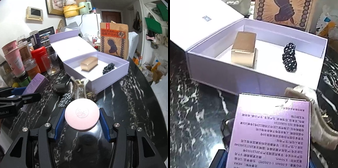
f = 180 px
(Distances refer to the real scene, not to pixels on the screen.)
The point at (322, 101) and the point at (278, 142) are 23cm apart.
As the crow flies, the purple carton at pixel (268, 161) to the point at (177, 86) is 26cm.
Of the two, the point at (302, 160) and the point at (177, 86), the one nearest the camera is the point at (302, 160).
The distance between the lens and the point at (278, 142) is 10cm.
